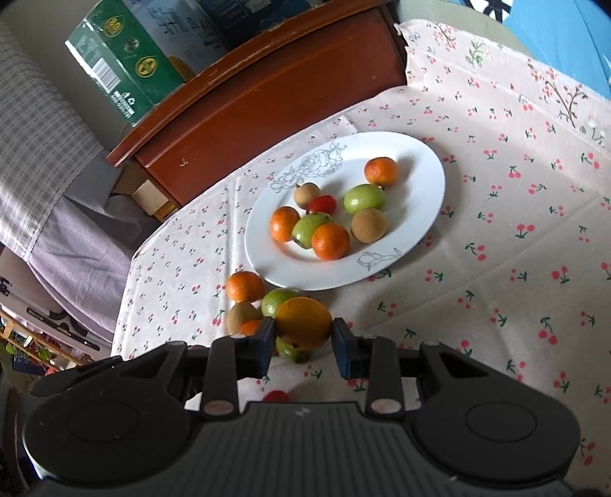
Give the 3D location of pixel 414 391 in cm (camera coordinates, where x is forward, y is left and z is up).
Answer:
(12.9, -5.9, -7.0)

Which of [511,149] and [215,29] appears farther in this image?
[215,29]

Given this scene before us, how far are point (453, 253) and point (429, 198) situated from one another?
0.168ft

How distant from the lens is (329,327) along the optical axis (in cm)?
13.7

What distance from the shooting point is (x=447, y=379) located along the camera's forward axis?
2.46 inches

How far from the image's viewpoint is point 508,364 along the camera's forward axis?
0.120m

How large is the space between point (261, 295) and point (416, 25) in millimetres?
365

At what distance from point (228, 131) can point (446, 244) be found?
33.5cm

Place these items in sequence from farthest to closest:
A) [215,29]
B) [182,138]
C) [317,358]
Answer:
[215,29] > [182,138] > [317,358]

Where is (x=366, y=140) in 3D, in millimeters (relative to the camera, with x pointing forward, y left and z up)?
(295, -73, 131)

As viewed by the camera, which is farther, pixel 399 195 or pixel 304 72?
pixel 304 72

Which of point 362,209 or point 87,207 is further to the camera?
point 87,207

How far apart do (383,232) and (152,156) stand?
0.369 metres

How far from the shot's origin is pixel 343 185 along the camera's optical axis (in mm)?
281

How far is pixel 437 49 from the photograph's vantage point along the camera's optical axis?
0.242m

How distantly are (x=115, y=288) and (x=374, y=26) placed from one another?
0.747 m

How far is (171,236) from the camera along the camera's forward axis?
0.428 meters

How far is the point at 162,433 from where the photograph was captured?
0.044 m

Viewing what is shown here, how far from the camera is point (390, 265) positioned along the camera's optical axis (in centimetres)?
19.0

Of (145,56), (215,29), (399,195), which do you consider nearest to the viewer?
(399,195)

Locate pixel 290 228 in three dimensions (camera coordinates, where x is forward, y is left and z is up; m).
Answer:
(0.249, 0.011, 0.026)

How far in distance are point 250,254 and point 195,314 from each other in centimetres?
9.1

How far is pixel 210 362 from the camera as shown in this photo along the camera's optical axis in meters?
0.077
